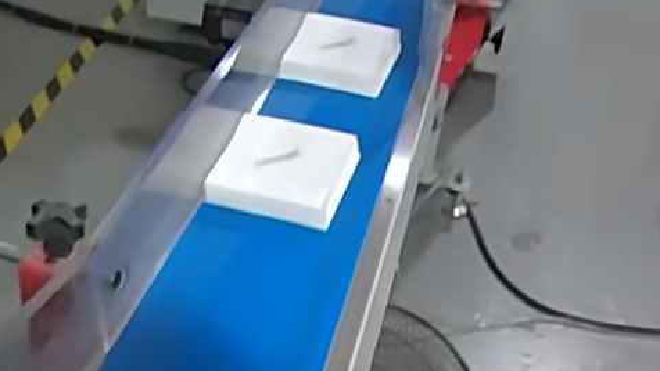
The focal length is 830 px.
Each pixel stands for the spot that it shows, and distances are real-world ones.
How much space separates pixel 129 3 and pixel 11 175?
86.2 cm

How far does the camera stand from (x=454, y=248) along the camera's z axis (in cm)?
197.6

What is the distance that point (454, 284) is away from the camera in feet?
6.281

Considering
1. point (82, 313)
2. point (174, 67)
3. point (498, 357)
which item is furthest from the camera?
point (174, 67)

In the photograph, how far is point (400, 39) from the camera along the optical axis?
0.964 metres

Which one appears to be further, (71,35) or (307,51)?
(71,35)

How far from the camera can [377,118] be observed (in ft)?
2.961

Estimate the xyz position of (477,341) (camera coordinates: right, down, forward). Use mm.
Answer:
(305, 323, 1744)

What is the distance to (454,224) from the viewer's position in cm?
200.1

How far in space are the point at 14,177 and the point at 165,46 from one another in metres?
0.795

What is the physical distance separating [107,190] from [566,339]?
1.194m

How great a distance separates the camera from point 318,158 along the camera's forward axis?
785 millimetres

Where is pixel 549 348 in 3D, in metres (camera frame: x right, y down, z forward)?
(0.454, 0.337, 1.749)

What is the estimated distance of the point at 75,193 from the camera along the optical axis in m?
2.123

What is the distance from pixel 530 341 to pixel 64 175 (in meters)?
1.216

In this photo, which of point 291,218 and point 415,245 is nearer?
point 291,218

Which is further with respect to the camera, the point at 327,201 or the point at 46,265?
the point at 327,201

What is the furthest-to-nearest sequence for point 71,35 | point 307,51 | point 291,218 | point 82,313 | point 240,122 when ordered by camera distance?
point 71,35 → point 307,51 → point 240,122 → point 291,218 → point 82,313

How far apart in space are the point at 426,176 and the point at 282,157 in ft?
4.280

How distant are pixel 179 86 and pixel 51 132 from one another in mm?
398

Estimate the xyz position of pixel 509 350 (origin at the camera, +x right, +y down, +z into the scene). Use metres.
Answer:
(0.369, 0.341, 1.738)

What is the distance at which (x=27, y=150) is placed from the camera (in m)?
2.103

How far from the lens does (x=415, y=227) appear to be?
1958 mm
